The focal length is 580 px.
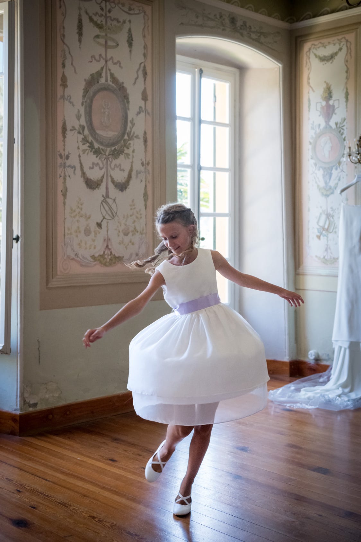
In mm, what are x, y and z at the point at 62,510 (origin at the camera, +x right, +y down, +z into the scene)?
(-466, 943, 2305)

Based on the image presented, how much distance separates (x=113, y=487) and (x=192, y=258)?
1.06m

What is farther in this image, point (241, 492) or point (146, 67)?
point (146, 67)

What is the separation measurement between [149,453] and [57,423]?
0.72 m

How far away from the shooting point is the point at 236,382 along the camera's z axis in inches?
83.8

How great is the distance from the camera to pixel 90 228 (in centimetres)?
361

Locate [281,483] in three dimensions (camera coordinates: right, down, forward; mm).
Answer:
(446, 943, 2588)

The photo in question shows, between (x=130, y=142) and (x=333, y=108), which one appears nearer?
(x=130, y=142)

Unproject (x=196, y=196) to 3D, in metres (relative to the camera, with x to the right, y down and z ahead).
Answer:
(0.13, -0.60, 4.72)

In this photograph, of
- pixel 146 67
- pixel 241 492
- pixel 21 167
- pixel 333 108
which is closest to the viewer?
pixel 241 492

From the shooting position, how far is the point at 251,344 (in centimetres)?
224

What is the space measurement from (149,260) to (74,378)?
136 centimetres

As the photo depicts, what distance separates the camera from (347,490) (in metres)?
2.52

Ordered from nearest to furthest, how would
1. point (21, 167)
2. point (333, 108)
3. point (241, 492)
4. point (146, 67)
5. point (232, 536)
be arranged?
point (232, 536)
point (241, 492)
point (21, 167)
point (146, 67)
point (333, 108)

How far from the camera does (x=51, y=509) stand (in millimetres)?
2311

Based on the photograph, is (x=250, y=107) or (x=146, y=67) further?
(x=250, y=107)

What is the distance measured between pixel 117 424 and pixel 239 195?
2.43 meters

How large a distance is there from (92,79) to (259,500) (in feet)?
8.47

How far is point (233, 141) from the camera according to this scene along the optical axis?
5.05m

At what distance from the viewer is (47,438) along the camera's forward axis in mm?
3232

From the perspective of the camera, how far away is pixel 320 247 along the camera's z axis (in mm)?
4766

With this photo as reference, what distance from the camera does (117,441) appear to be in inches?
126

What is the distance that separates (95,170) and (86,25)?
2.85 feet
